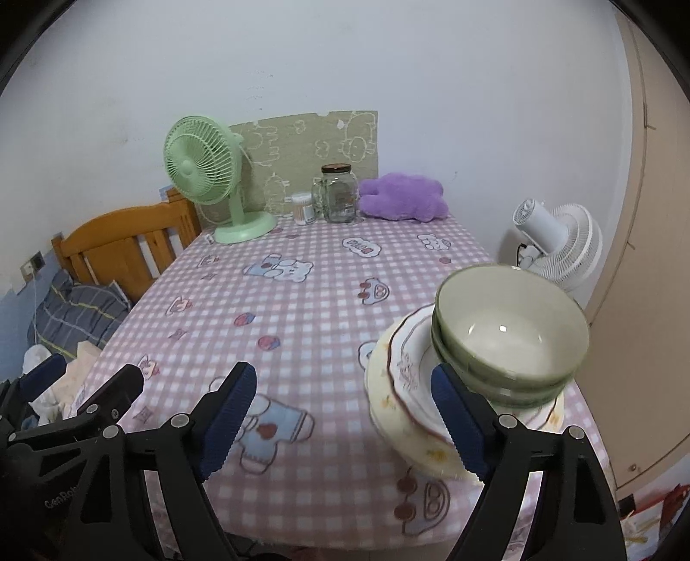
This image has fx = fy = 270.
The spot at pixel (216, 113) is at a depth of 542 mm.
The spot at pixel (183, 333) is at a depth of 347 mm.
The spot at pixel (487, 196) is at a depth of 681 mm.
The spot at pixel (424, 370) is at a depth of 248 mm.
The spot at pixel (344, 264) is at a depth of 474 mm.
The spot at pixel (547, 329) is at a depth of 168 mm.
